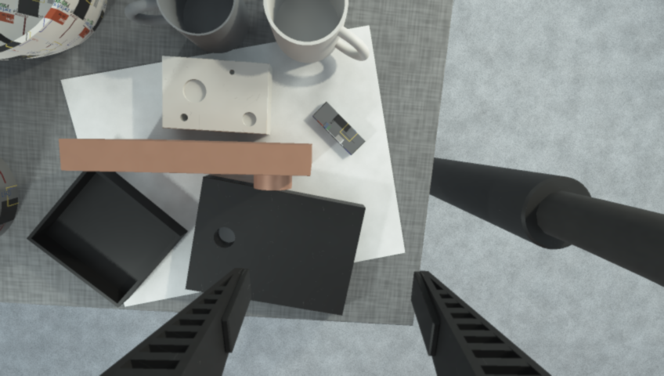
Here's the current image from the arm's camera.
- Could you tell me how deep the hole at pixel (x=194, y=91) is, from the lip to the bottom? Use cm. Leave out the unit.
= 0.4
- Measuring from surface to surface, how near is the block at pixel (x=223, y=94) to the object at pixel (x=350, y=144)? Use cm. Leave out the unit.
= 4.8
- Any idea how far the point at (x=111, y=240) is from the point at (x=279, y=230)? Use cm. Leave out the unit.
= 20.0
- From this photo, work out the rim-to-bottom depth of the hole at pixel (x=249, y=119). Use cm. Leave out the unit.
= 0.5
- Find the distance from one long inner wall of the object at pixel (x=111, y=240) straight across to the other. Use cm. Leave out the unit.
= 10.5
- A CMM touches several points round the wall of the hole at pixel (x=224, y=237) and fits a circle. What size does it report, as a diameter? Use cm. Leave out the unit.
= 2.4
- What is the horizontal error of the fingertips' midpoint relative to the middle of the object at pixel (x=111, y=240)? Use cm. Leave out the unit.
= 24.7
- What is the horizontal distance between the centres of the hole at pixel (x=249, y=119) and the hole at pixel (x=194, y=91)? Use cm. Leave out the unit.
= 6.3
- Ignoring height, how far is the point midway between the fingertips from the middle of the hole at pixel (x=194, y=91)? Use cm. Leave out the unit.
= 17.2
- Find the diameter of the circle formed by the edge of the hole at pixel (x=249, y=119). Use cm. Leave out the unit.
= 1.5
